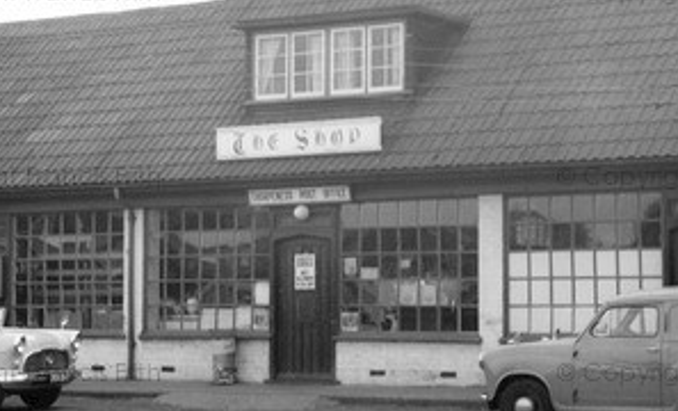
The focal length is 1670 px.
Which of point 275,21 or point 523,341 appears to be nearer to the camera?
point 523,341

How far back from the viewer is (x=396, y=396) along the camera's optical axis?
23.1 m

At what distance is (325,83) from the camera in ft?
86.4

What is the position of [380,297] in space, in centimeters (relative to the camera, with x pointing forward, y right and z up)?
(2512, 62, -139)

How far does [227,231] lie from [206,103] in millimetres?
2549

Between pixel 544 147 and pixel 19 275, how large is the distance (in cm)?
1005

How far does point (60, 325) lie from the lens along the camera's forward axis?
91.4ft

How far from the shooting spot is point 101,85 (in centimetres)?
3001

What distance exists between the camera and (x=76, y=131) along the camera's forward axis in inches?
1136

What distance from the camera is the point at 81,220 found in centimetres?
2786

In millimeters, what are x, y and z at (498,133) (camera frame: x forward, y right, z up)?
(23889, 2290, 1030)

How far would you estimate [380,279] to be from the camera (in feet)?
82.4

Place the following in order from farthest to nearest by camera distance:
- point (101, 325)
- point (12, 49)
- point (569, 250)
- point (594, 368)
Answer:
point (12, 49) → point (101, 325) → point (569, 250) → point (594, 368)

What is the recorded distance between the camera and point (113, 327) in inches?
1081

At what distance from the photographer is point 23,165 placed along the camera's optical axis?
93.6 feet

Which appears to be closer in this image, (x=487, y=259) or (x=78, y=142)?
(x=487, y=259)

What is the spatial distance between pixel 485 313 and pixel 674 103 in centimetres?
404

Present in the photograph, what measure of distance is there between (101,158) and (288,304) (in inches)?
166

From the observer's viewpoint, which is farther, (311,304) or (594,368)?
(311,304)

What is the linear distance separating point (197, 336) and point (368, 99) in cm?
467

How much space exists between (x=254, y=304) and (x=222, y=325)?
685 mm

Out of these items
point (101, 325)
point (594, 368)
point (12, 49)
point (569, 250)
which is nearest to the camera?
point (594, 368)

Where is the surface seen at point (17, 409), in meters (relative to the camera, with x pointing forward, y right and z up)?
(23.00, -4.38, -2.78)
